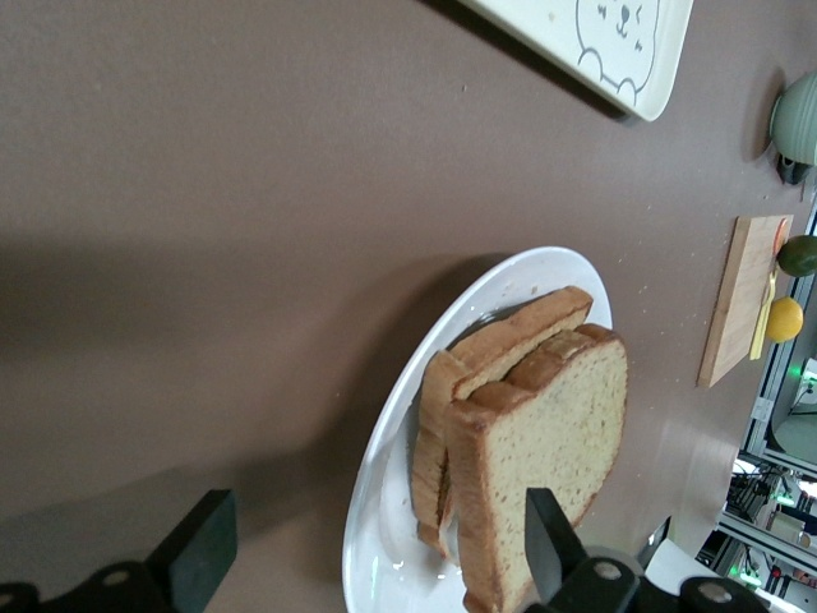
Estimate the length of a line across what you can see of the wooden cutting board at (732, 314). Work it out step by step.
Real span ≈ 25.0 cm
Edges: (709, 385), (765, 217)
Span in pixels = √((765 − 709)² + (385 − 217)²) = 177 px
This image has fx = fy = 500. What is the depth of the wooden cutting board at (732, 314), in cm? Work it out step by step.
Depth = focal length × real span / span in pixels = 500 × 25.0 / 177 = 70.6 cm
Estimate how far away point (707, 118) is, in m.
0.46
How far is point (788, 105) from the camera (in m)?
0.62
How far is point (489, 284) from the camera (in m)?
0.21
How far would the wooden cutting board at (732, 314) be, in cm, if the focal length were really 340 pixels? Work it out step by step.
Depth = focal length × real span / span in pixels = 340 × 25.0 / 177 = 48.0 cm
